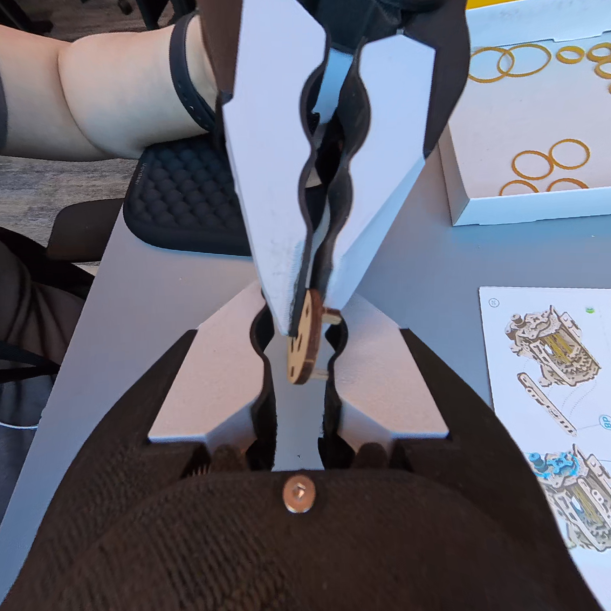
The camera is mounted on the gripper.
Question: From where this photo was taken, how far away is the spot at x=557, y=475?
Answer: 16.4 centimetres.

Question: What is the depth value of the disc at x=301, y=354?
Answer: 7.1 centimetres.

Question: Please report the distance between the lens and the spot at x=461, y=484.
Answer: 5.6 centimetres.

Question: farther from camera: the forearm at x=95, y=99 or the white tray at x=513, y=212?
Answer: The forearm.

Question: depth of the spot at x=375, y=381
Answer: 7.7 centimetres.

